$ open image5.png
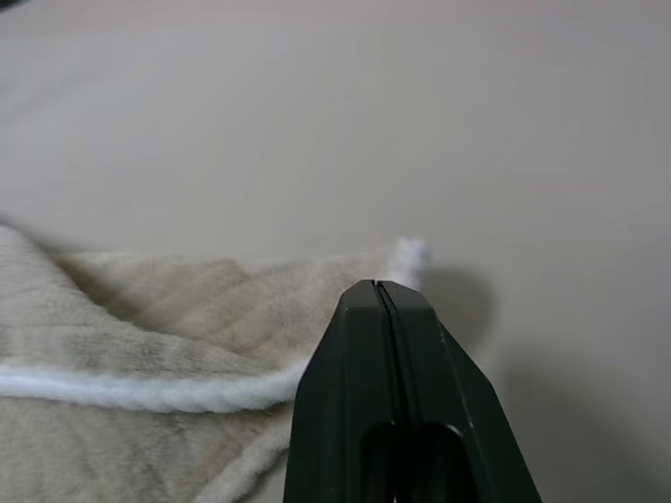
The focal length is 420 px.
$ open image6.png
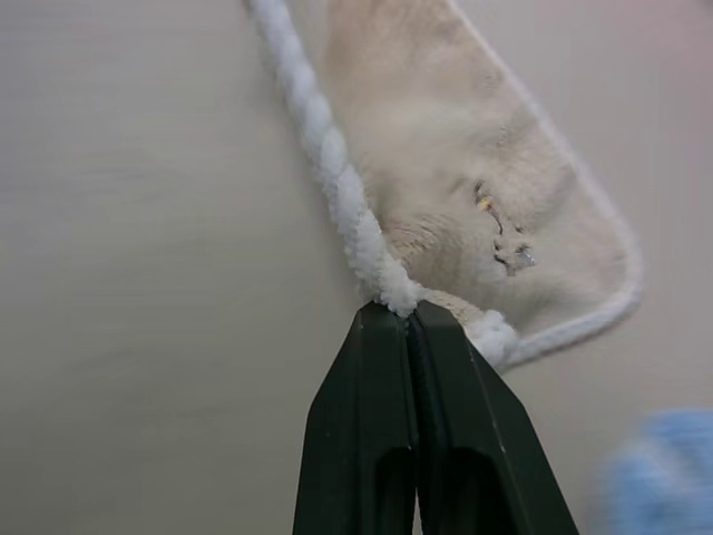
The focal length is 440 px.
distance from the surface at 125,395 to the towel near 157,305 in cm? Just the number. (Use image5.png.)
3.5
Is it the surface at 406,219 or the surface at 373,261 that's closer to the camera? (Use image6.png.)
surface at 373,261
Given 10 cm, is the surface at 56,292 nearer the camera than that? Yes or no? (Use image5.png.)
No.
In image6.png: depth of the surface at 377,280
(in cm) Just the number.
8.8
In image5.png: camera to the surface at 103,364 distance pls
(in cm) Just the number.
12.4
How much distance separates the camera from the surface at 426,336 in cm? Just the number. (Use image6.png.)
7.5
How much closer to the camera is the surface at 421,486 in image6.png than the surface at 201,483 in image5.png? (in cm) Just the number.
4.0
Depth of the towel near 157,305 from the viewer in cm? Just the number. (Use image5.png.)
14.4
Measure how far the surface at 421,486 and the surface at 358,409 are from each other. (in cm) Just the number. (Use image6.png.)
1.6
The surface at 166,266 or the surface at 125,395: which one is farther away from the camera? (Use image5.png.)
surface at 166,266
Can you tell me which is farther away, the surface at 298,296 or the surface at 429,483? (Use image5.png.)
surface at 298,296
